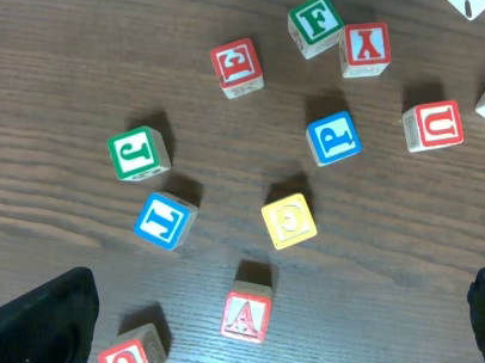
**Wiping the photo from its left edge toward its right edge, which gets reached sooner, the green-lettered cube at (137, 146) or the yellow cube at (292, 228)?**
the green-lettered cube

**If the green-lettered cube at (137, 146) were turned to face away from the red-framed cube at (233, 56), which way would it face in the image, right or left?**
left

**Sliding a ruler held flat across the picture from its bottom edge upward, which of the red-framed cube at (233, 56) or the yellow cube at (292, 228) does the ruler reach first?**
the yellow cube

